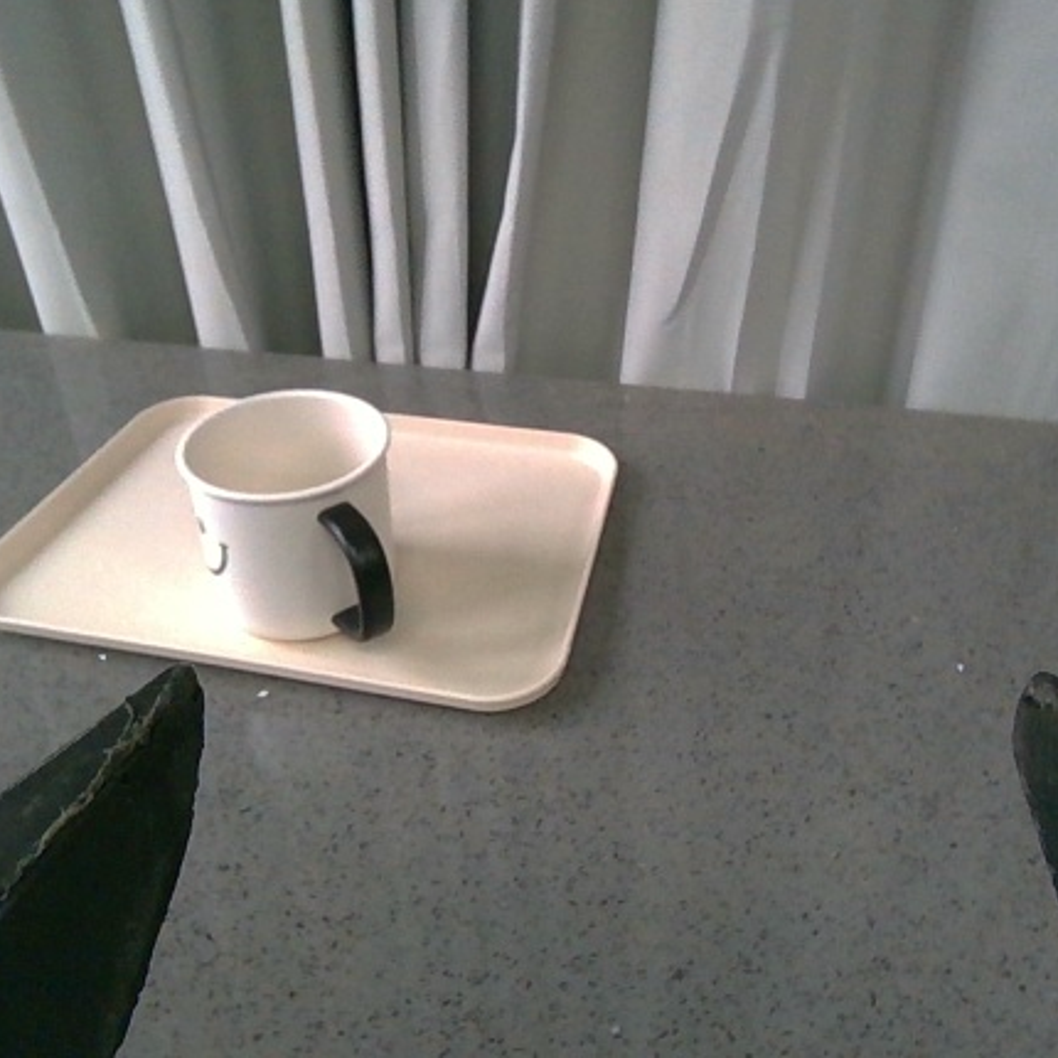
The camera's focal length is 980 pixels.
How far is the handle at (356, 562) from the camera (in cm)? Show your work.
Physical size ≈ 6.0 cm
Edges: (348, 502), (368, 638)
Size in pixels = √((368 - 348)² + (638 - 502)²) = 137 px
Distance = focal length · physical size / size in pixels = 980 · 6.0 / 137 = 42.9 cm
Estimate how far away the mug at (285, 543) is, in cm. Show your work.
Physical size ≈ 11.9 cm
Edges: (281, 392), (288, 638)
Size in pixels = √((288 - 281)² + (638 - 392)²) = 246 px
Distance = focal length · physical size / size in pixels = 980 · 11.9 / 246 = 47.4 cm
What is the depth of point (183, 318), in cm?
75.7
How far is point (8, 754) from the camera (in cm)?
40.3
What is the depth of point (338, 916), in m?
0.341
